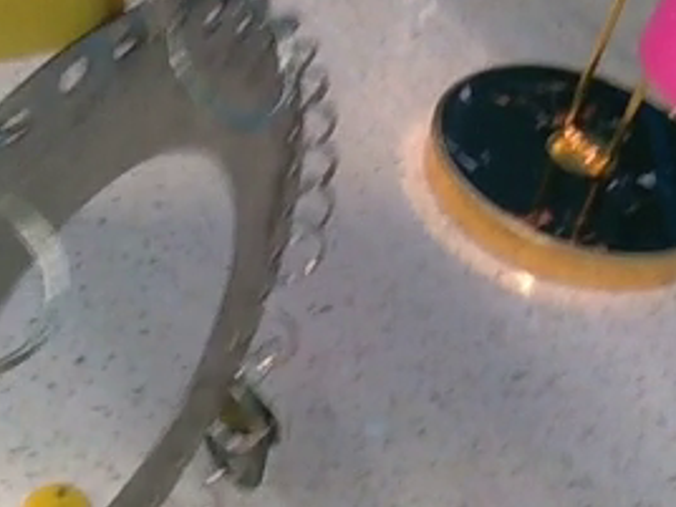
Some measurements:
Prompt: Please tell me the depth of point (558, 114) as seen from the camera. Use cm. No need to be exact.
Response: 52 centimeters

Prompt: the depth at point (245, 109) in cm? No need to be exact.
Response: 17 centimeters

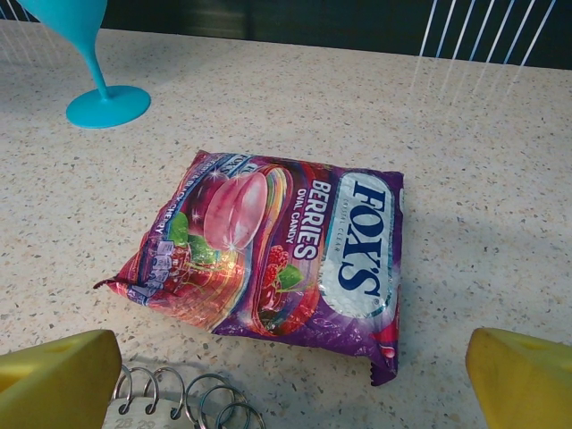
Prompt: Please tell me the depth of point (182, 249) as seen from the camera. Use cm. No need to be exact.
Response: 19 centimeters

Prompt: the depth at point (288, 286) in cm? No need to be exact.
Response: 17 centimeters

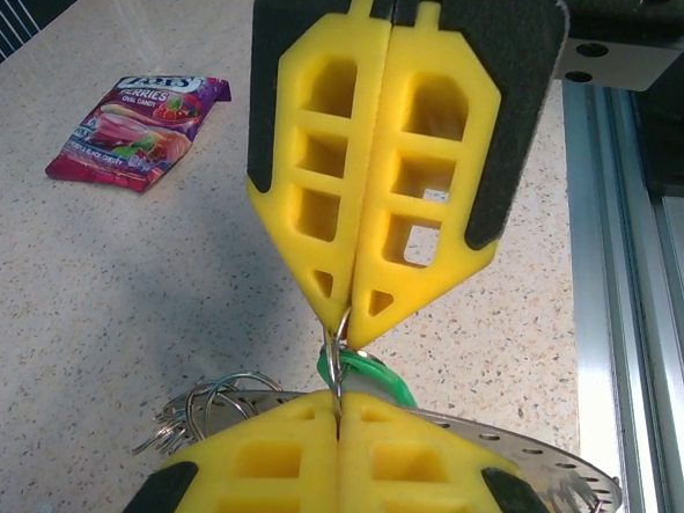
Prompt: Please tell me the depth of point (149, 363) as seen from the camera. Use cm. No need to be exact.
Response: 30 centimeters

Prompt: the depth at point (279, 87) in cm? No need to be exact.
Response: 8 centimeters

